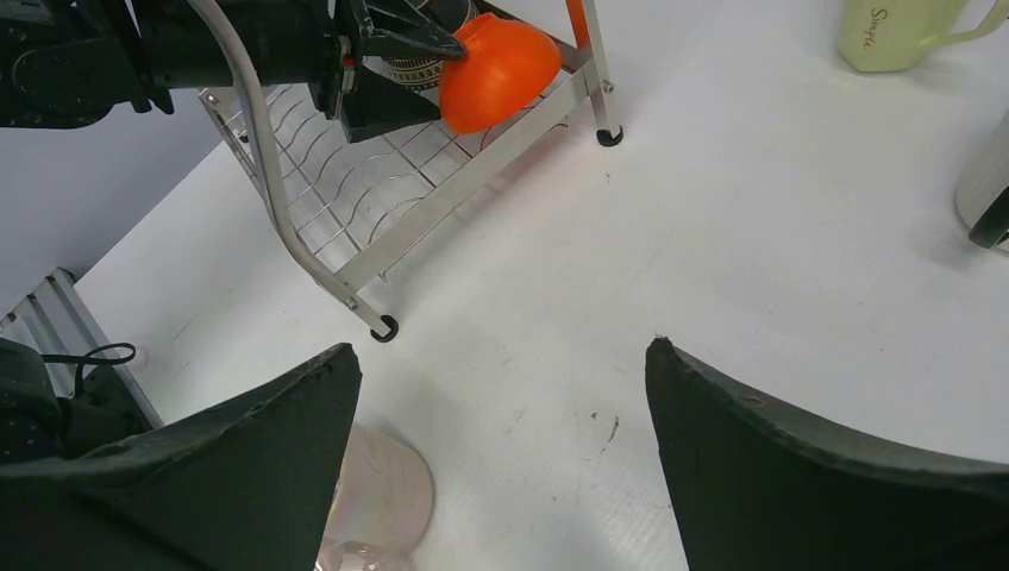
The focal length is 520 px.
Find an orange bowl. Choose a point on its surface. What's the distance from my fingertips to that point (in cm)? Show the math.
Where the fingertips would meet: at (500, 351), depth ≈ 14.9 cm
Orange bowl: at (492, 82), depth ≈ 38.7 cm
Ahead = object depth - fingertip depth = 38.7 - 14.9 = 23.8 cm
Right of the fingertips ≈ -0.9 cm
Down from the fingertips ≈ -17.5 cm
Straight-line distance = sqrt(ahead^2 + right^2 + down^2) = sqrt(23.8^2 + (-0.9)^2 + (-17.5)^2) = 29.6 cm
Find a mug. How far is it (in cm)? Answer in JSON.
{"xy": [895, 30], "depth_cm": 36.2}
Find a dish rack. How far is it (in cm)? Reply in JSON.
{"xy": [373, 190], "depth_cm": 45.6}
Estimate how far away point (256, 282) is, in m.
0.51
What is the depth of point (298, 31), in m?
0.33
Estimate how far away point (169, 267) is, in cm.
56.8
